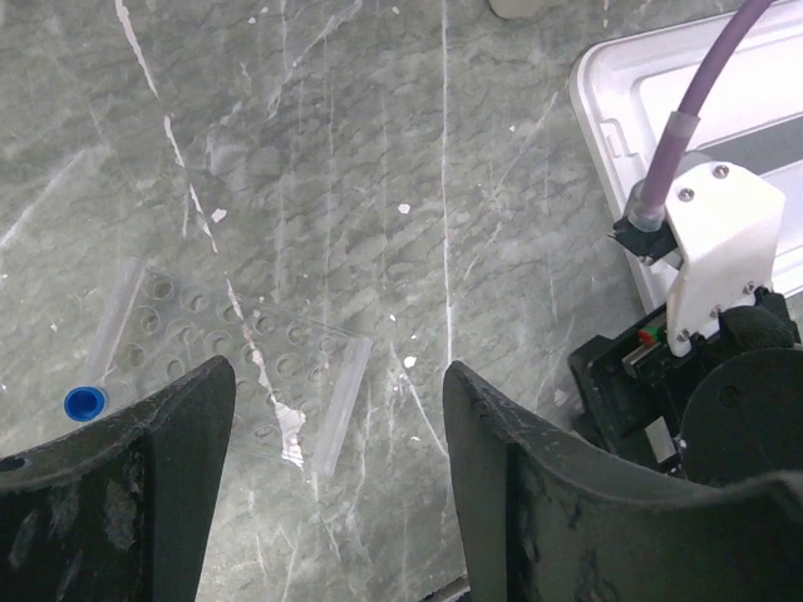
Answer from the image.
Could you tell me how far to the left or right the bright blue cap seen at (85, 400) is from the fingers? Give it in centimeters. Reply in plain English. -> Should be 10.1 cm left.
please estimate depth for the bright blue cap seen at (85, 400)
Give it in centimeters. Reply in plain English. -> About 21.1 cm.
